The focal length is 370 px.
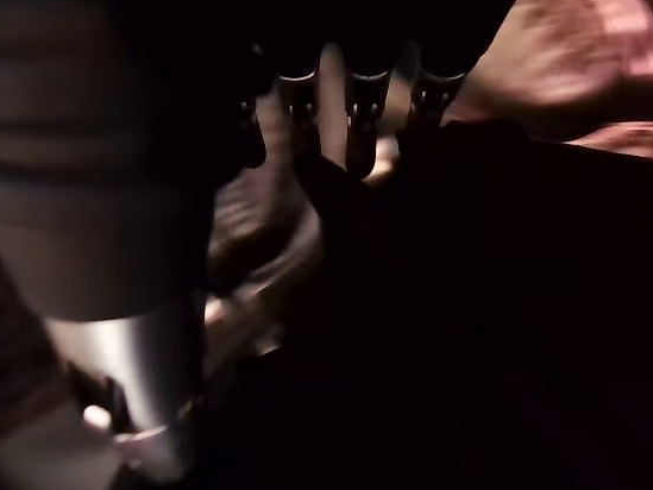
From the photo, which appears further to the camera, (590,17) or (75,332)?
(590,17)

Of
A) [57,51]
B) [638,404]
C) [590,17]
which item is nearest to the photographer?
[57,51]

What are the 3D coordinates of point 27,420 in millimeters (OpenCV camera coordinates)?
(-88, 52, 106)

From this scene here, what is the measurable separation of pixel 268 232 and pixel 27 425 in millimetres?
91

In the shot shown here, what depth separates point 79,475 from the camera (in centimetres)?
10.5

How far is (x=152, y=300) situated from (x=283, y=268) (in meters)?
0.063

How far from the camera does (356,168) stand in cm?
13.3

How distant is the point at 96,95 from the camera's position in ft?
0.138

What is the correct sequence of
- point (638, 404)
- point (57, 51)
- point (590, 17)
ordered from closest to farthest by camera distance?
point (57, 51)
point (638, 404)
point (590, 17)

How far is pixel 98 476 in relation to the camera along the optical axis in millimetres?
106

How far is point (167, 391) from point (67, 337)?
0.021 m

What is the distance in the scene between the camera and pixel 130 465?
0.083 metres

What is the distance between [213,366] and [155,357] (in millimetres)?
44

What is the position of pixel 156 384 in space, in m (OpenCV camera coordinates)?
(-0.031, 0.026, 0.068)

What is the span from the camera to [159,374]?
0.067 m

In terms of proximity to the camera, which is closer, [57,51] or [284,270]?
[57,51]

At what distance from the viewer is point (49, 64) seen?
39 mm

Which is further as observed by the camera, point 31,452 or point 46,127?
point 31,452

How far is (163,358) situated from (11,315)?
8.3cm

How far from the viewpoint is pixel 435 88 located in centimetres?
11.0

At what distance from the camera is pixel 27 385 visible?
0.109 m

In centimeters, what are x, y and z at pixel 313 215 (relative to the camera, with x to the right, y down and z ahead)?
(-0.4, -1.0, 12.7)

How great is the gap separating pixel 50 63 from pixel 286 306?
0.086 meters
